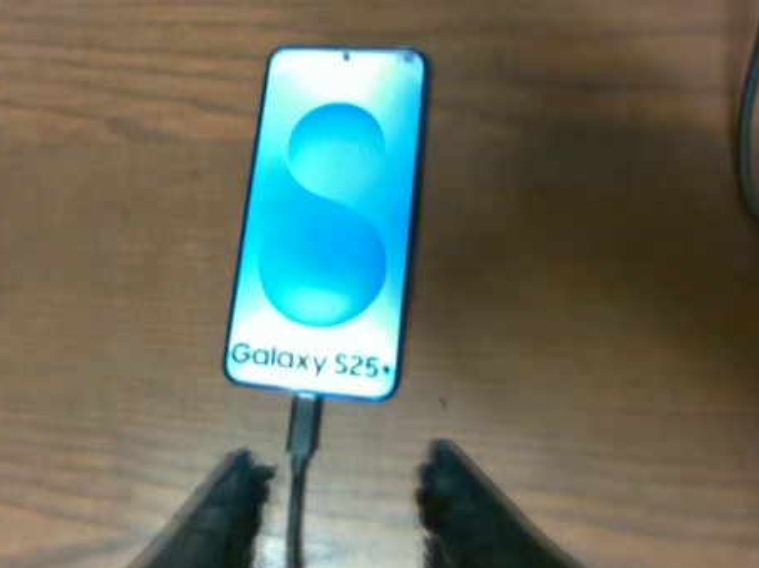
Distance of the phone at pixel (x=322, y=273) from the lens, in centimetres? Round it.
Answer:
The camera is 23 cm from the phone at pixel (x=322, y=273).
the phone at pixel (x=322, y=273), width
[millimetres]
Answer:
Probably around 74 mm.
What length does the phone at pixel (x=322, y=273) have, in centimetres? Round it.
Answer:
I make the phone at pixel (x=322, y=273) about 16 cm.
